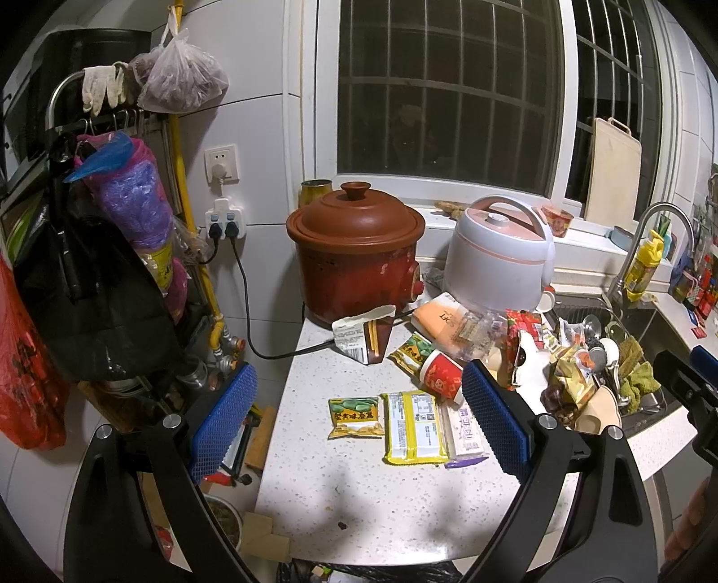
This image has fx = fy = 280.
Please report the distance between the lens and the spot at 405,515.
I'd say 22.9cm.
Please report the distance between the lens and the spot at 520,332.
I'd say 33.3cm.
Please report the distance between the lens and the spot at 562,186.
I'd say 57.7cm.
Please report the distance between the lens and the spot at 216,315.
I'd say 70.5cm.
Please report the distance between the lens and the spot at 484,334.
I'd say 38.8cm.
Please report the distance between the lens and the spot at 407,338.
I'd say 47.0cm.
